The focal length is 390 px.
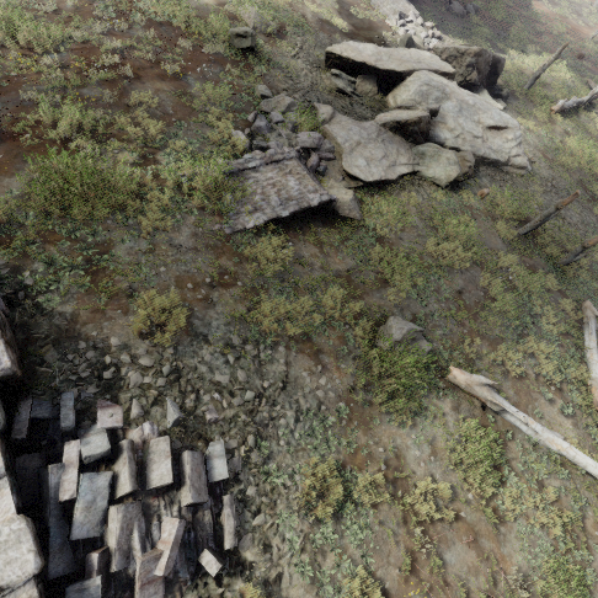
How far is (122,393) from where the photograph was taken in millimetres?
6636

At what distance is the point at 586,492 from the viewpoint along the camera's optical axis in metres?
8.36

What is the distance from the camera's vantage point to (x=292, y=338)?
866 centimetres

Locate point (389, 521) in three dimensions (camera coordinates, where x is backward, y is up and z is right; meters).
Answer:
(-7.31, -3.99, 1.67)

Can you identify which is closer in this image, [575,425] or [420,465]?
[420,465]

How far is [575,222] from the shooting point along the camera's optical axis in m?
15.4

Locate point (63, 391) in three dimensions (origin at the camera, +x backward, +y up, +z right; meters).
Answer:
(-6.42, -1.38, -3.54)

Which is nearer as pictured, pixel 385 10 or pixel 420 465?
pixel 420 465

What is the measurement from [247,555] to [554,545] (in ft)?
19.5

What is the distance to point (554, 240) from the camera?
14164mm

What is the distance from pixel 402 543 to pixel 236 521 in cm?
301

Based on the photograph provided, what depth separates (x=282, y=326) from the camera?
8.64 meters

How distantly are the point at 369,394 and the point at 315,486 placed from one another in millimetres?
2224

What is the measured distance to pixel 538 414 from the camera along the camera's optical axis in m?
9.12

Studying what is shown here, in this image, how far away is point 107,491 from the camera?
5637mm

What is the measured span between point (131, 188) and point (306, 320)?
15.3ft

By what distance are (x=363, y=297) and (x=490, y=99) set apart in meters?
15.8

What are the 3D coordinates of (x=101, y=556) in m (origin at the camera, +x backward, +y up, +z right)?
(-5.26, -3.12, -2.38)

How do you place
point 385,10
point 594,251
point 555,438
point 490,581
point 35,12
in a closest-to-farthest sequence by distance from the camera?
point 490,581 < point 555,438 < point 35,12 < point 594,251 < point 385,10

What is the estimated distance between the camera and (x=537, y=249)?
43.7 feet

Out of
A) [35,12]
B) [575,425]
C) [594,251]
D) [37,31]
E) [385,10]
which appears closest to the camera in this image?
[575,425]

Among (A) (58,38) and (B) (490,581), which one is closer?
(B) (490,581)

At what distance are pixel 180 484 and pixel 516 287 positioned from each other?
33.7 feet
